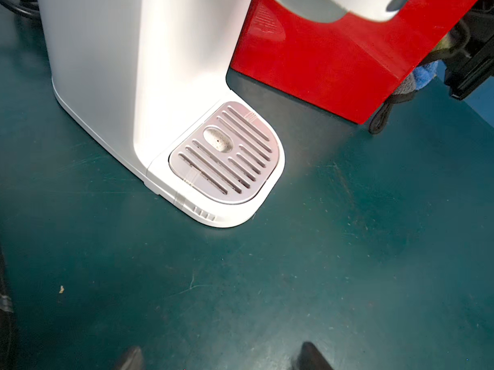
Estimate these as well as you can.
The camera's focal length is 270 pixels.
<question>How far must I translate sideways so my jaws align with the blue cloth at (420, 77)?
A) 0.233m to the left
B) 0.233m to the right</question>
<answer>B)</answer>
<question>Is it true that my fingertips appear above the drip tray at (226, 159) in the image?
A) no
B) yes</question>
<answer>A)</answer>
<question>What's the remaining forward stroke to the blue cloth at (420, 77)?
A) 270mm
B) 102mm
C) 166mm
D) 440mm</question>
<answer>A)</answer>
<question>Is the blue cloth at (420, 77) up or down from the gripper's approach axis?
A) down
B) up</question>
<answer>B)</answer>
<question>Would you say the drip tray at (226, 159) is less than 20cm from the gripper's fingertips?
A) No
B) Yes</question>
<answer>B)</answer>
